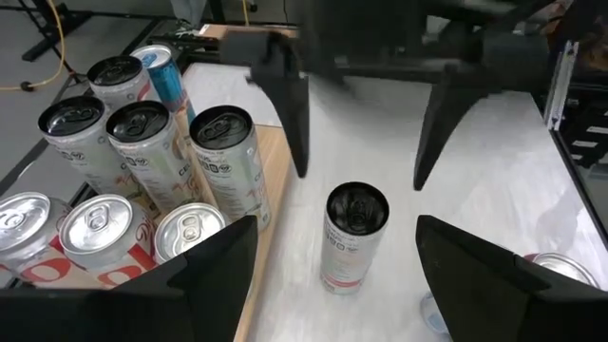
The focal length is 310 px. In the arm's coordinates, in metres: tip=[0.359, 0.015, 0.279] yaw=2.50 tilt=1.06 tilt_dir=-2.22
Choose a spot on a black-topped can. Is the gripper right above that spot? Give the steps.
Black-topped can: at (357, 204)
Where the gripper would land: below the image
Gap right in the image ~ 0.034 m
Gap up in the image ~ 0.094 m
Image right, in the arm's axes = (cos(yaw), sin(yaw)) = (cos(2.50), sin(2.50)) = (-0.801, 0.598)
Image up, in the arm's axes = (-sin(yaw), cos(yaw)) = (-0.598, -0.801)
Move = gap right * image right + gap up * image up = 0.034 * (-0.801, 0.598) + 0.094 * (-0.598, -0.801) = (-0.083, -0.055) m
New position = tip + move = (0.359, 0.015) + (-0.083, -0.055) = (0.276, -0.040) m
Distance to move = sqrt((-0.083)**2 + (-0.055)**2) = 0.100 m
Lined up (within 0.02 m)? 0.100 >= 0.02, so no
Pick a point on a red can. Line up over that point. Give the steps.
Red can: at (108, 229)
Where the gripper would land: below the image
Gap right in the image ~ -0.165 m
Gap up in the image ~ 0.068 m
Image right, in the arm's axes = (cos(yaw), sin(yaw)) = (cos(2.50), sin(2.50)) = (-0.801, 0.598)
Image up, in the arm's axes = (-sin(yaw), cos(yaw)) = (-0.598, -0.801)
Move = gap right * image right + gap up * image up = -0.165 * (-0.801, 0.598) + 0.068 * (-0.598, -0.801) = (0.092, -0.153) m
New position = tip + move = (0.359, 0.015) + (0.092, -0.153) = (0.451, -0.138) m
Distance to move = sqrt(0.092**2 + (-0.153)**2) = 0.179 m
Lined up to begin with (within 0.02 m)? 0.179 >= 0.02, so no
